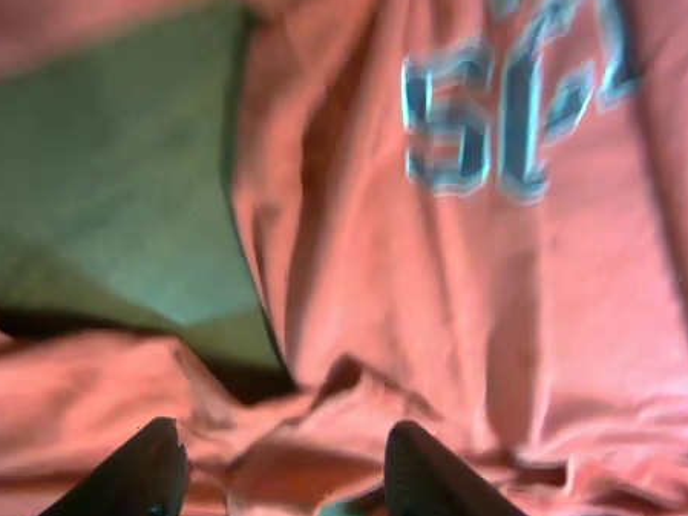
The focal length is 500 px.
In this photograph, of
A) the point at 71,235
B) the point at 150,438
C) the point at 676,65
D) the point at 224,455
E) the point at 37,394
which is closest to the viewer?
the point at 150,438

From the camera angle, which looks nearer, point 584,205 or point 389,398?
point 584,205

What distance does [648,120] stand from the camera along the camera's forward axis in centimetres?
18.3

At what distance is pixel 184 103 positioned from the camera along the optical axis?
0.558 ft

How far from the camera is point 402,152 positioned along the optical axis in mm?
185

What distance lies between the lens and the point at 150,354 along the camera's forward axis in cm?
23.4

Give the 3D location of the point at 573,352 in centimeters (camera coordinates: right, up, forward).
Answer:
(10.6, -4.5, 24.6)

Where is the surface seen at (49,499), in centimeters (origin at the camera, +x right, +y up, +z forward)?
(-19.1, -15.8, 29.8)

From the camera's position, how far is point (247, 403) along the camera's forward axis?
10.25 inches

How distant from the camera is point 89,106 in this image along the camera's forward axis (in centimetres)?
16.8

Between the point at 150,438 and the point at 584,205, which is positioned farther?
the point at 584,205

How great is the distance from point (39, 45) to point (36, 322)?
131mm

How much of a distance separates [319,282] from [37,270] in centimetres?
12.6

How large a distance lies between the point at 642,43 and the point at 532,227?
0.07m

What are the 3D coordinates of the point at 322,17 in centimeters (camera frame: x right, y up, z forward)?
(-0.7, 7.6, 15.8)

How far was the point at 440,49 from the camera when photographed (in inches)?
6.56

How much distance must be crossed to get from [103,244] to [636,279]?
225 mm

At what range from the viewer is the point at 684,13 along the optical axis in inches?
6.47

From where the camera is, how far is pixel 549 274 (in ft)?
0.71

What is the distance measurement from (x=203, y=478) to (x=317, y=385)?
10.8 cm

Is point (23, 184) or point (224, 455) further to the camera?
point (224, 455)

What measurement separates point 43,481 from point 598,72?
1.169 ft

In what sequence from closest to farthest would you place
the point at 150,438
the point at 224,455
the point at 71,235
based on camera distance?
1. the point at 150,438
2. the point at 71,235
3. the point at 224,455
